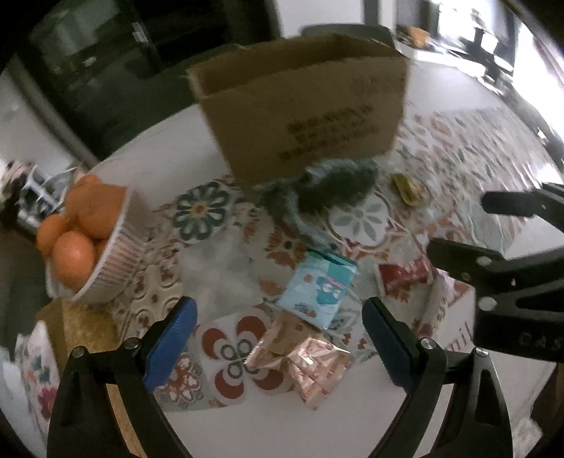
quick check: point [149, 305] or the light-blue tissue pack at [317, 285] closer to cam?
the light-blue tissue pack at [317, 285]
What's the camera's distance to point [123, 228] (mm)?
223 millimeters
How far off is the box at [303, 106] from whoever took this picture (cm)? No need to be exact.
17 centimeters
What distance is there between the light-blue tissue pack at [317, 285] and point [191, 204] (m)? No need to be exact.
0.21 meters
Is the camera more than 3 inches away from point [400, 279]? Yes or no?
yes
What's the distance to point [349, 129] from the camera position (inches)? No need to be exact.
8 inches
